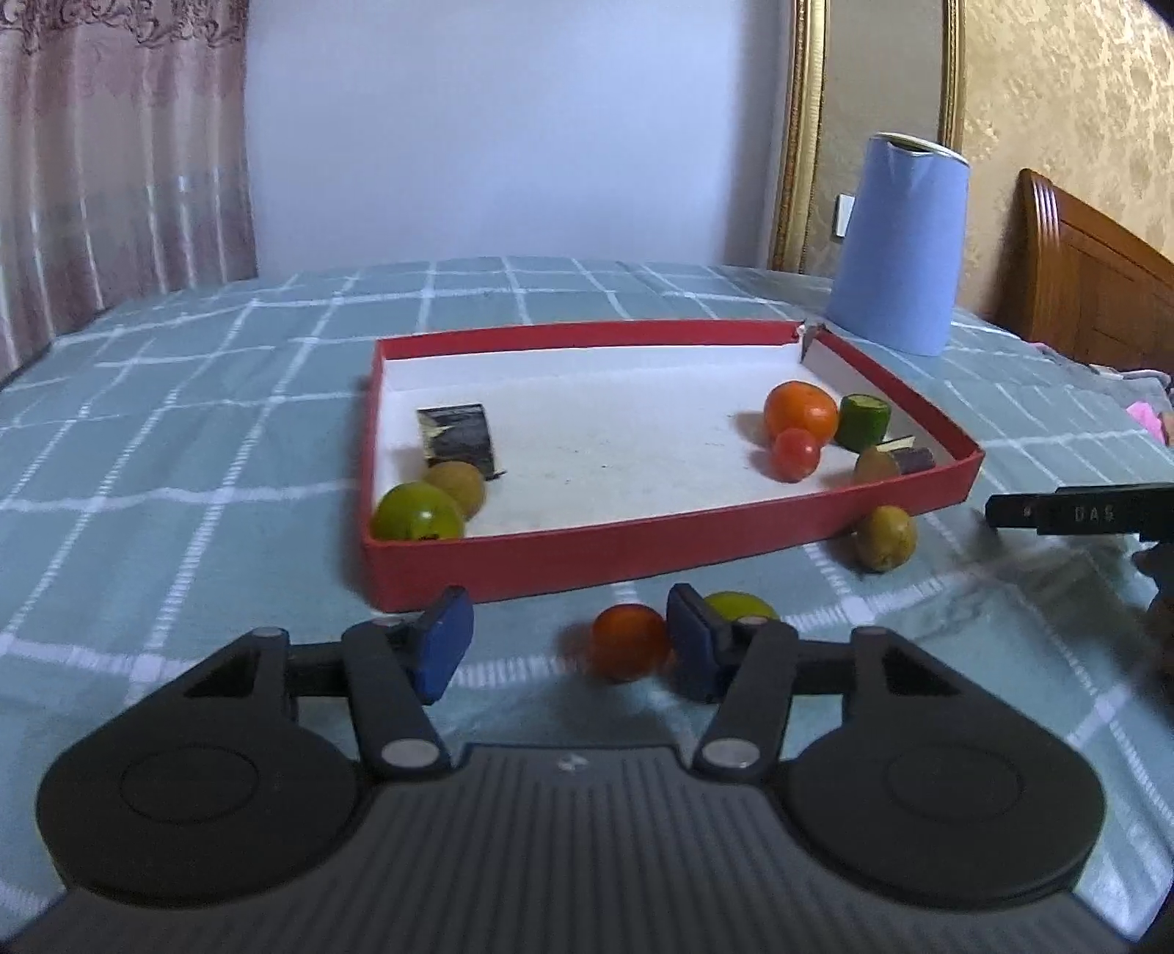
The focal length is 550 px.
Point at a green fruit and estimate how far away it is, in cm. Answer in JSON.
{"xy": [415, 514], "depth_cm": 18.1}
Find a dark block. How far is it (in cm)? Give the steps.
Position in the image: (459, 437)
Edge pixels: (424, 450), (491, 437)
Size in pixels = √((491 - 424)² + (450 - 437)²) = 68 px
Real size ≈ 2.9 cm
Distance = focal length · real size / size in pixels = 550 · 2.9 / 68 = 23.5 cm
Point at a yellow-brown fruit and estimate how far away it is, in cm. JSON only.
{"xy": [885, 540], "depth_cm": 20.2}
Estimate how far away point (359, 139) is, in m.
0.993
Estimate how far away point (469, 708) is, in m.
0.151
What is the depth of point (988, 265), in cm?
95.5
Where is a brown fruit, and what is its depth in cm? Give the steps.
Position in the image: (459, 485)
Edge pixels: (439, 463), (483, 505)
Size in pixels = √((483 - 439)² + (505 - 463)²) = 61 px
Real size ≈ 2.5 cm
Distance = focal length · real size / size in pixels = 550 · 2.5 / 61 = 22.5 cm
